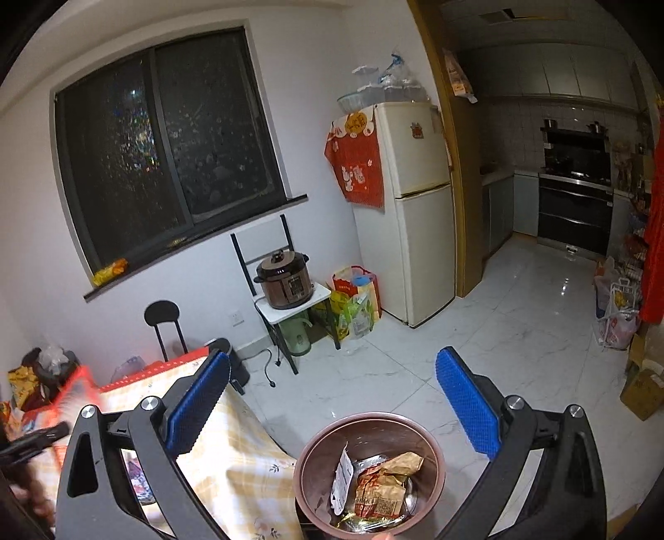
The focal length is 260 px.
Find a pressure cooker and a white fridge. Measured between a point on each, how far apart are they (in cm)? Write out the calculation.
Pressure cooker: at (282, 272), depth ~ 125.2 cm
White fridge: at (406, 241), depth ~ 131.9 cm
Difference in the image plane ~ 66.9 cm
Depth difference = 131.9 - 125.2 = 6.7 cm
Total distance = sqrt(difference in the image plane**2 + depth difference**2) = sqrt(66.9**2 + 6.7**2) = 67.2 cm
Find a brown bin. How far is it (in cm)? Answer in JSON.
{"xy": [369, 433], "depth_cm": 43.5}
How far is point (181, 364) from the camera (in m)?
0.632
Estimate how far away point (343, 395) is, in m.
1.268
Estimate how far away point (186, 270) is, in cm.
133.3
